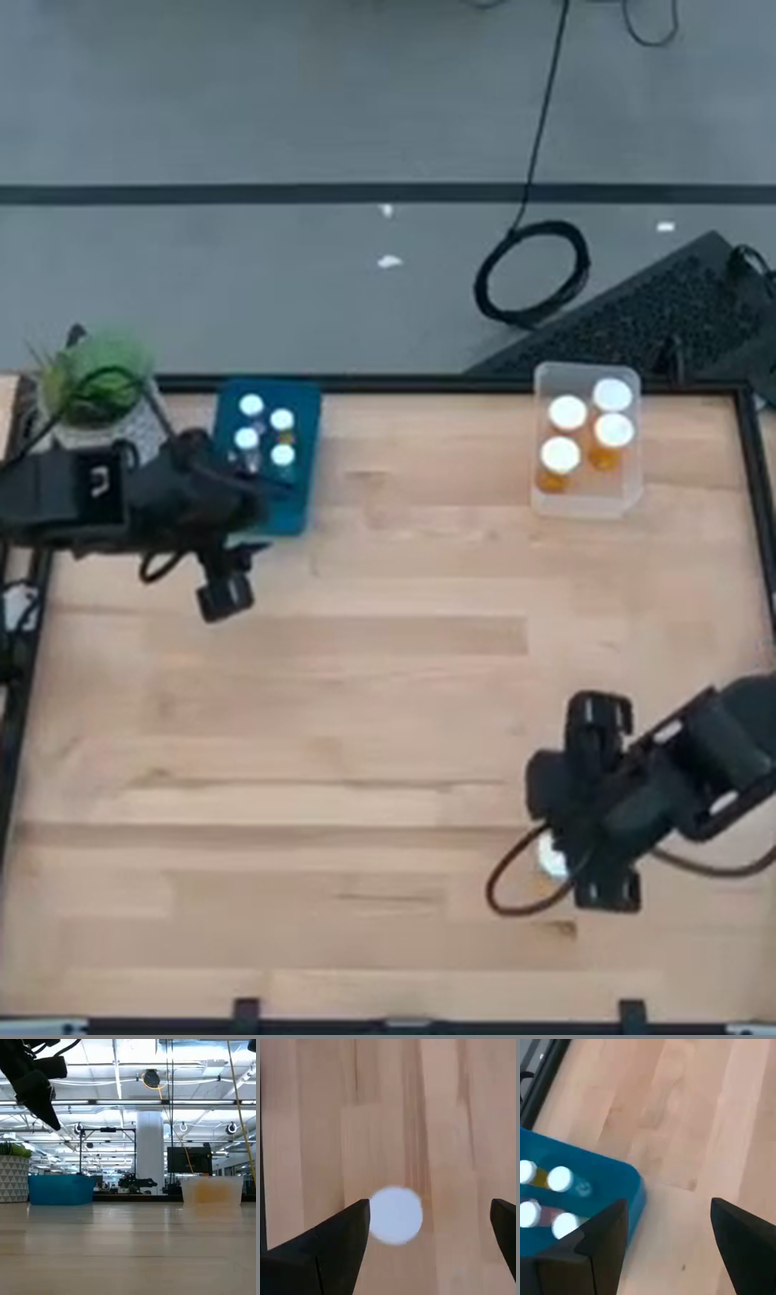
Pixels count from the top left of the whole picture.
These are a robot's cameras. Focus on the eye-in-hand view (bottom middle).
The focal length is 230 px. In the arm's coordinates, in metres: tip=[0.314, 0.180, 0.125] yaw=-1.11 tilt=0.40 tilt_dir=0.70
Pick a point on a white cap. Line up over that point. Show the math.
White cap: at (395, 1215)
Going straight down, the gripper lands at: (430, 1190)
Offset right in the picture ≈ -0.026 m
Offset up in the picture ≈ -0.016 m
Picture right, in the arm's axes = (cos(yaw), sin(yaw)) = (cos(-1.11), sin(-1.11)) = (0.445, -0.896)
Picture up, in the arm's axes = (-sin(yaw), cos(yaw)) = (0.896, 0.445)
Move = offset right × picture right + offset up × picture up = -0.026 × (0.445, -0.896) + (-0.016) × (0.896, 0.445) = (-0.026, 0.016) m
Target = tip + move = (0.314, 0.180) + (-0.026, 0.016) = (0.288, 0.196) m
Distance to move = √((-0.026)² + 0.016²) = 0.031 m
Lined up before the move (within 0.02 m)? 0.031 ≥ 0.02, so no
